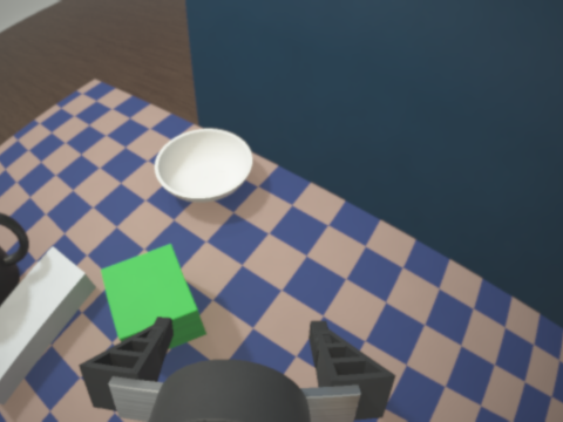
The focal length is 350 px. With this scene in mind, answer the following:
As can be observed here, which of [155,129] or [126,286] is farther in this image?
[155,129]

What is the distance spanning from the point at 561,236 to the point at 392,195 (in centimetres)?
31.8

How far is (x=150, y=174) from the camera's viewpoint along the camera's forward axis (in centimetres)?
35.3

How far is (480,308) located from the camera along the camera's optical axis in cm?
28.4

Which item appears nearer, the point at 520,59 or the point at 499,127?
the point at 520,59

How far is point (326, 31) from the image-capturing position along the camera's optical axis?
1.526 feet

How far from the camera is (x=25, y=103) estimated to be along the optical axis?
6.295 ft

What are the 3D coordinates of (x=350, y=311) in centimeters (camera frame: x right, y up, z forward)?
(5.8, -8.3, 27.8)

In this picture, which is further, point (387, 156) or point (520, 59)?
point (387, 156)

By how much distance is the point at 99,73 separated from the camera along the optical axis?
7.041 ft

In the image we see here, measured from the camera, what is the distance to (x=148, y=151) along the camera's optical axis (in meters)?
0.373

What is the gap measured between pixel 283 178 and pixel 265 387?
10.84 inches

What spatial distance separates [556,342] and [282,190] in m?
0.337

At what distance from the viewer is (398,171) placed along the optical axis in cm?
57.2

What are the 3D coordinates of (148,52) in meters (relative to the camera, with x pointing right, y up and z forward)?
(-1.007, 1.231, 2.340)

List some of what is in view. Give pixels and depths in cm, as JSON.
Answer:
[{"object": "bowl", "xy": [203, 164], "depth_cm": 36.0}, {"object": "block", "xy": [25, 326], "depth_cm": 21.2}, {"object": "cube", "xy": [151, 295], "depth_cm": 21.4}]

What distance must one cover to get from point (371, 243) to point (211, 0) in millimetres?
495

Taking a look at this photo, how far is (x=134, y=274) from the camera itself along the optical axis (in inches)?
8.74
